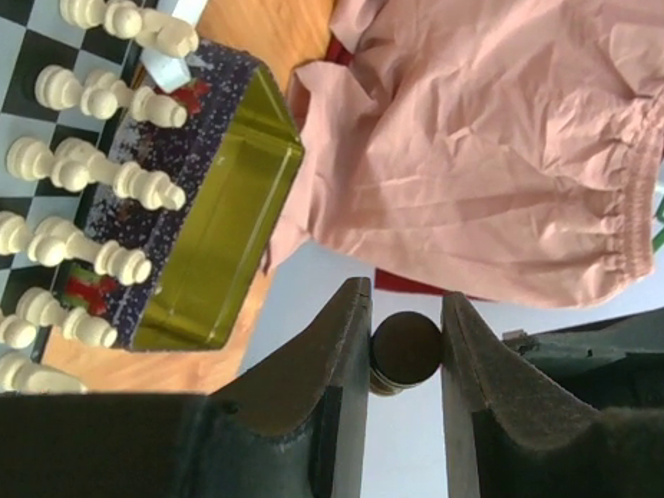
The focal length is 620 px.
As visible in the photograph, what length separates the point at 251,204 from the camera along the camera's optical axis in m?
0.495

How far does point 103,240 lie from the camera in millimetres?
323

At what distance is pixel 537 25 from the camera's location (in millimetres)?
591

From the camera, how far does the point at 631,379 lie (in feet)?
0.731

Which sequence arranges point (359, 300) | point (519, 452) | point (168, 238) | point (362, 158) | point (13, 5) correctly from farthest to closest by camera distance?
point (362, 158)
point (168, 238)
point (13, 5)
point (359, 300)
point (519, 452)

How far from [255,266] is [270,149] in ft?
0.301

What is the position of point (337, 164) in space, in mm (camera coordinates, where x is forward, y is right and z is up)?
(684, 8, 93)

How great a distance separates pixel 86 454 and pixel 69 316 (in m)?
0.269

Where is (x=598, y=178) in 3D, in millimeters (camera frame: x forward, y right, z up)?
(613, 277, 73)

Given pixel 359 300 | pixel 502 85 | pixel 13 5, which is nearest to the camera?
pixel 359 300

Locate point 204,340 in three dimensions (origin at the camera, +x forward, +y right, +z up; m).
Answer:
(0.474, -0.092, -0.067)

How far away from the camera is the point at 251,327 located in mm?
763

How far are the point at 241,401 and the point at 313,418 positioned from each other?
1.2 cm

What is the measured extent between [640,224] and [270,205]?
0.387m

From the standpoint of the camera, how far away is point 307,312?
86.2 cm

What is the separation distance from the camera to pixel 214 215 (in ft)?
1.624

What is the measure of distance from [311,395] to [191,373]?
554mm

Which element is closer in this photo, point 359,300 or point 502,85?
point 359,300

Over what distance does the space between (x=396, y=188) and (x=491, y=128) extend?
0.119 m

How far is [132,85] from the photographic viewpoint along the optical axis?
0.307 m

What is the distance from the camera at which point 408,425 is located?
0.836m

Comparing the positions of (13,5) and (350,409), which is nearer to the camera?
(350,409)

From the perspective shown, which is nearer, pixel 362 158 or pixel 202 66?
pixel 202 66
